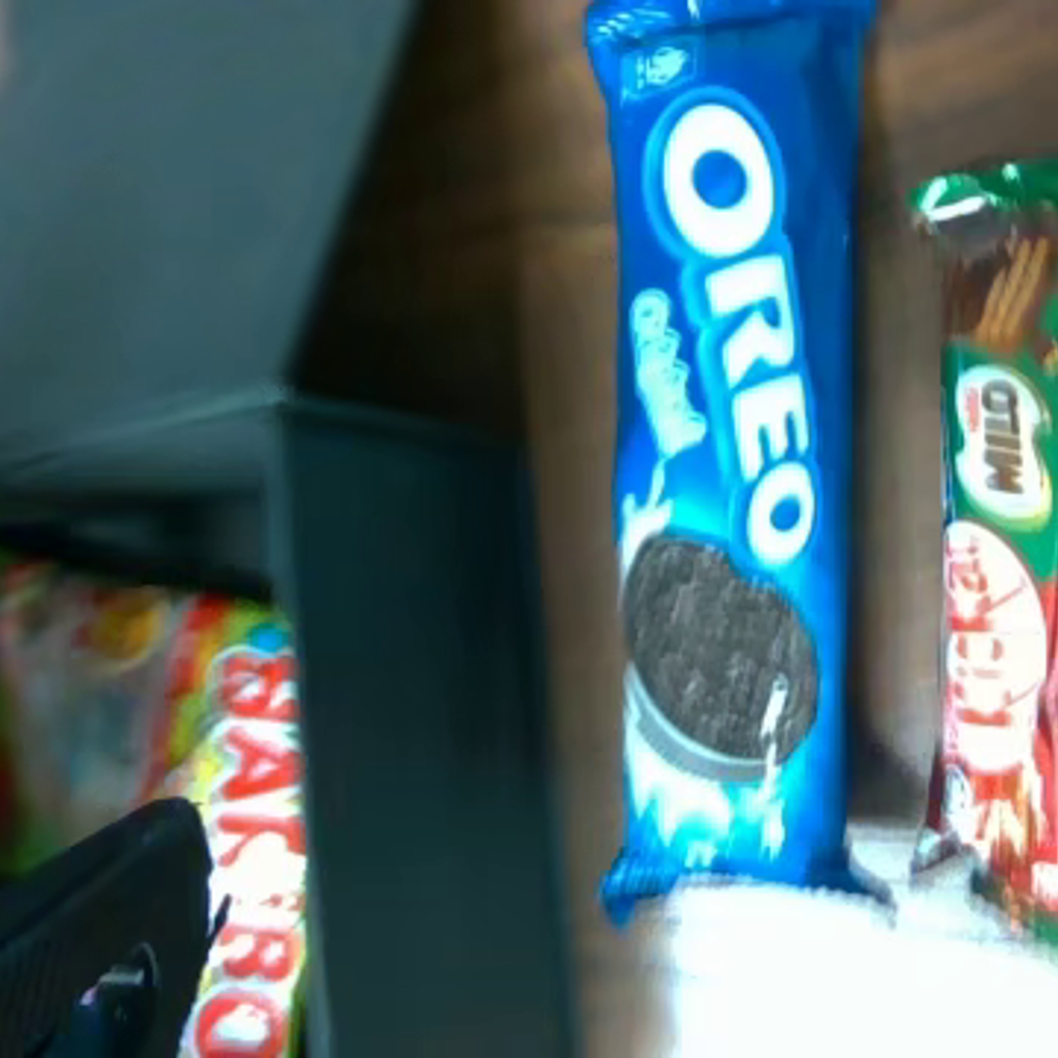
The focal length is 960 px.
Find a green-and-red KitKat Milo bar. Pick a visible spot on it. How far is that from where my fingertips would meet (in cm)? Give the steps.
Where the fingertips would meet: pixel (624, 875), depth ≈ 9.5 cm
Green-and-red KitKat Milo bar: pixel (1018, 218), depth ≈ 16.9 cm
Ahead = object depth - fingertip depth = 16.9 - 9.5 = 7.4 cm
Right of the fingertips ≈ 7.0 cm
Down from the fingertips ≈ -8.9 cm
Total distance = √(ahead² + right² + down²) = √(7.4² + 7.0² + (-8.9)²) = 13.5 cm
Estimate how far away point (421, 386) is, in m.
0.25
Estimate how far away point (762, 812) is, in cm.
17.0
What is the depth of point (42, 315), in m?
0.21
